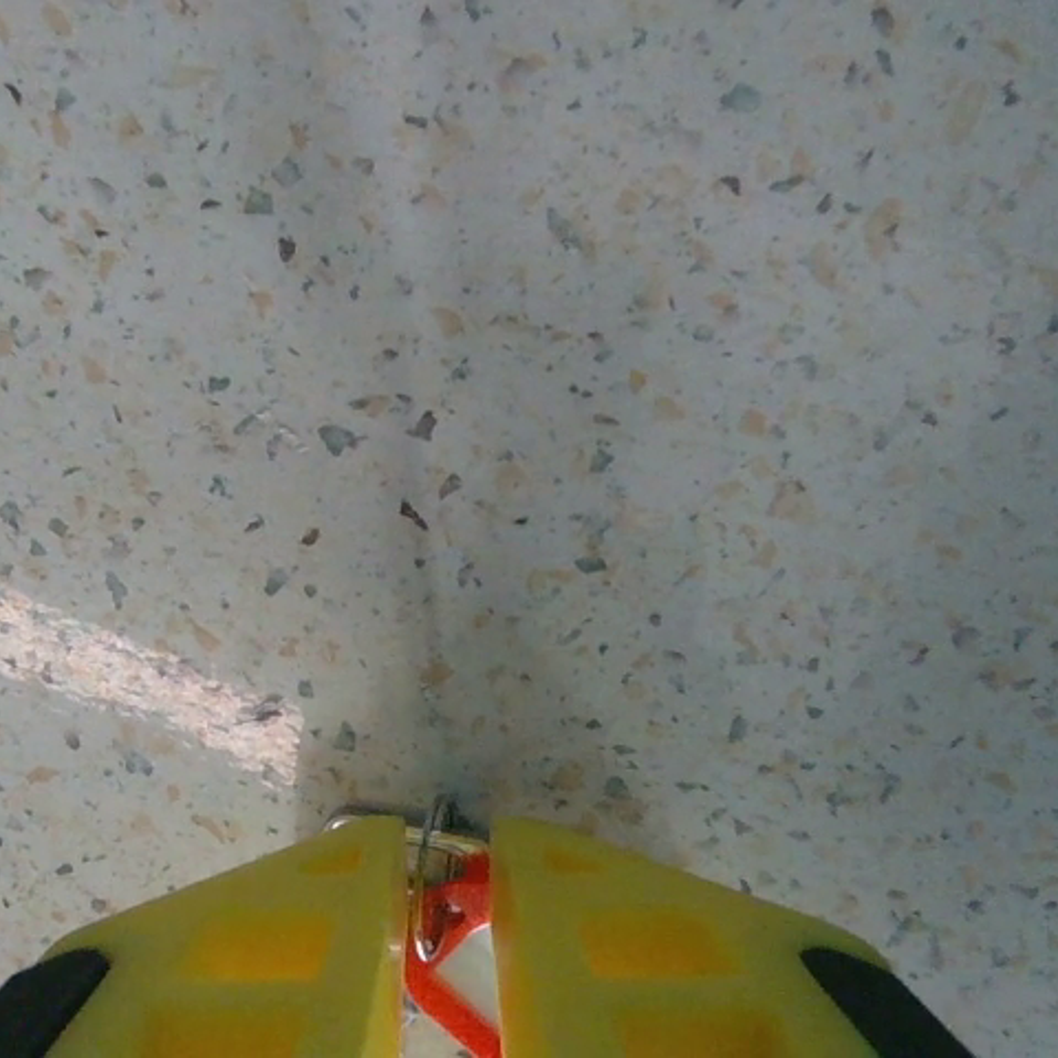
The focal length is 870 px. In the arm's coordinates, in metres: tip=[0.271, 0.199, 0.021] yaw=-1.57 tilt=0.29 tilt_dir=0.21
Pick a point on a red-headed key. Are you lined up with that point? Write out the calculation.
Red-headed key: pixel (455, 953)
Where the gripper would land: (453, 806)
Offset right in the picture ≈ 0.000 m
Offset up in the picture ≈ -0.020 m
Picture right, in the arm's axes = (cos(yaw), sin(yaw)) = (cos(-1.57), sin(-1.57)) = (0.001, -1.000)
Picture up, in the arm's axes = (-sin(yaw), cos(yaw)) = (1.000, 0.001)
Move = offset right × picture right + offset up × picture up = 0.000 × (0.001, -1.000) + (-0.020) × (1.000, 0.001) = (-0.020, 0.000) m
New position = tip + move = (0.271, 0.199) + (-0.020, 0.000) = (0.251, 0.199) m
Length of the move = √((-0.020)² + 0.000²) = 0.02000 m
Lined up (within 0.02 m)? 0.02000 ≥ 0.02, so no
